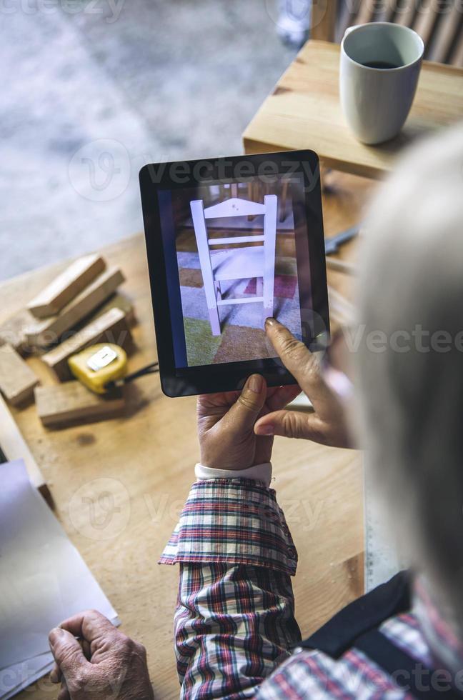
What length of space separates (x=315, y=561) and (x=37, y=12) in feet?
7.09

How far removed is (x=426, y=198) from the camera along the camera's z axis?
27 cm

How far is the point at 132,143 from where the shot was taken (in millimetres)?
1779

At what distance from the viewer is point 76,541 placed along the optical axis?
2.36 feet

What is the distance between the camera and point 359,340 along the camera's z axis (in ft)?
1.01

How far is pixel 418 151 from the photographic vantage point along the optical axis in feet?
0.97

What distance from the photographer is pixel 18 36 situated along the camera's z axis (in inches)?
80.7

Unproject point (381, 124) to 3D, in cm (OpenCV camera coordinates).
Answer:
(20, -30, 79)

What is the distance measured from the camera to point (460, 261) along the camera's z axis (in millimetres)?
250

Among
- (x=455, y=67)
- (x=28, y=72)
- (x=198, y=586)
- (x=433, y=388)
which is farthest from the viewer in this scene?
(x=28, y=72)

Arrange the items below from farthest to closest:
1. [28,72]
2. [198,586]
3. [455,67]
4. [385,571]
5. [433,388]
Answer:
1. [28,72]
2. [455,67]
3. [385,571]
4. [198,586]
5. [433,388]

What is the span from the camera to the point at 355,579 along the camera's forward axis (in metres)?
0.69

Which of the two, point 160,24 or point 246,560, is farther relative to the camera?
point 160,24

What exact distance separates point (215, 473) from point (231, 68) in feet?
5.54

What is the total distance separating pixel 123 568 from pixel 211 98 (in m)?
1.59

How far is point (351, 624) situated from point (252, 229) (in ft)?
1.24

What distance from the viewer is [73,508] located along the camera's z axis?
29.1 inches

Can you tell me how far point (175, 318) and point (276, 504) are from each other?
23cm

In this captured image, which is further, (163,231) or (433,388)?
(163,231)

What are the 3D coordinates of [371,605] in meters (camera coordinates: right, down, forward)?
(0.10, 0.19, 0.44)

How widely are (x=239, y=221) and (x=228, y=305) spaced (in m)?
0.09

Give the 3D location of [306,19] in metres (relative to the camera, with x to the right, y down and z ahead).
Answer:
(0.25, -1.11, 2.00)

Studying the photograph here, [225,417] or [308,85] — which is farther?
[308,85]
